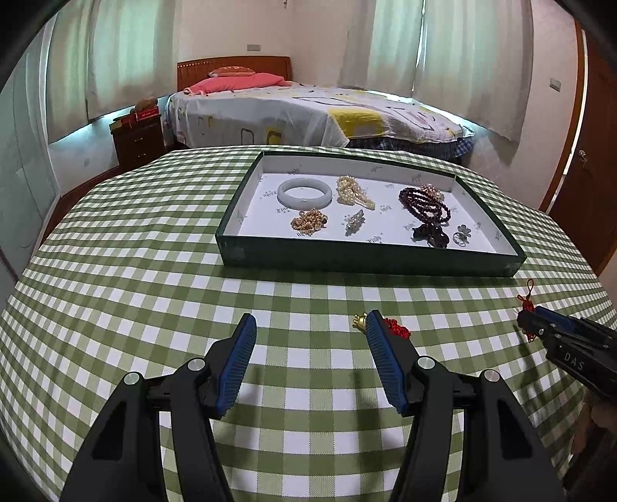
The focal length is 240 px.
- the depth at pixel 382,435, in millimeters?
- 110 mm or so.
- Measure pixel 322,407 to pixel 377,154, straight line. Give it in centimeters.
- I get 53.4 cm.
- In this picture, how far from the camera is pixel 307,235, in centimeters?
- Roughly 24.0 cm from the viewpoint.
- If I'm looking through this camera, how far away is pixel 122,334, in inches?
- It's roughly 5.5 in from the lens.
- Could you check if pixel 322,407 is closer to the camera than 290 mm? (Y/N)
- Y
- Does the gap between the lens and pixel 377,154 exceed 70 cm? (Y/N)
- N
